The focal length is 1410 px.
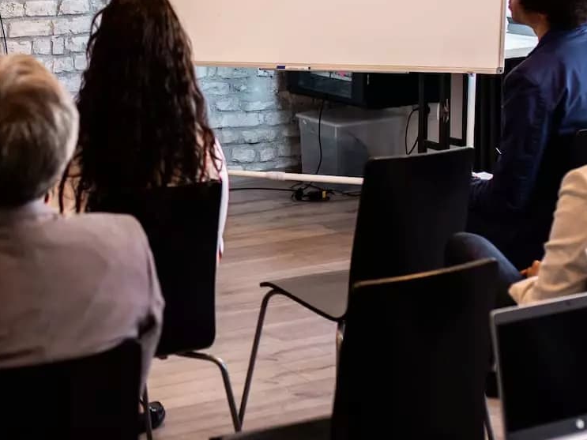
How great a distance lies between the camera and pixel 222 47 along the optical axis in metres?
5.81

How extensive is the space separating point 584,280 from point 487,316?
0.19m

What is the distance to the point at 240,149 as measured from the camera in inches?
273

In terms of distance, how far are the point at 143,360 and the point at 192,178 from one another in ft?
3.87

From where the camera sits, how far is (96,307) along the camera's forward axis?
2016mm

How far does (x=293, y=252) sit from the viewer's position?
5741 mm

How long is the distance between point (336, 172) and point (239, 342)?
7.48 feet

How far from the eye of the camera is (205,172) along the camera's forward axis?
3.26 meters

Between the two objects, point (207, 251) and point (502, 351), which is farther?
point (207, 251)

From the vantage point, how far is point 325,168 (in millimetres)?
6884

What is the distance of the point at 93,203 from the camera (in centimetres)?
313

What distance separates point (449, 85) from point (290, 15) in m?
0.72

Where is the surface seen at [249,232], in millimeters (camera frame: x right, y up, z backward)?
(-189, -54, -6047)

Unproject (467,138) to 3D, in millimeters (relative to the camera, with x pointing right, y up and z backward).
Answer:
(753, 359, -6344)

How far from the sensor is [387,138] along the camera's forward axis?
6694 mm

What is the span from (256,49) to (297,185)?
116 centimetres

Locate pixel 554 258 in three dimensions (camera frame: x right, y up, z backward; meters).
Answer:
(0.46, -0.07, -2.62)

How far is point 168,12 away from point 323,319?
207 centimetres

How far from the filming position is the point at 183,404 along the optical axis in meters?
4.12
